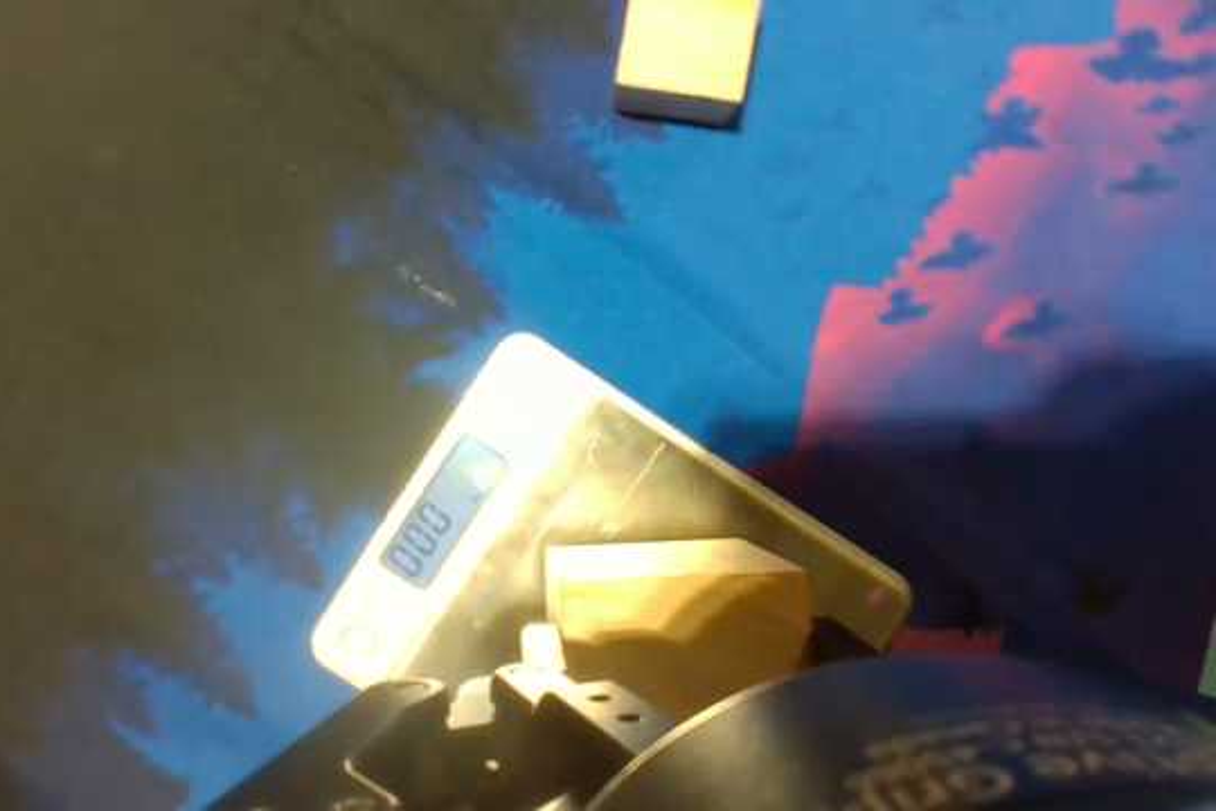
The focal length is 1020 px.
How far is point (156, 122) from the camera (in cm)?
28.0
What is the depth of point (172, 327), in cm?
28.3
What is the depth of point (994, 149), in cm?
26.7
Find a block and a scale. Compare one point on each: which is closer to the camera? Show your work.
Block: pixel (687, 41), depth ~ 24.1 cm
Scale: pixel (557, 469), depth ~ 26.6 cm
Compare the depths: 24.1 < 26.6
Closer to the camera: block
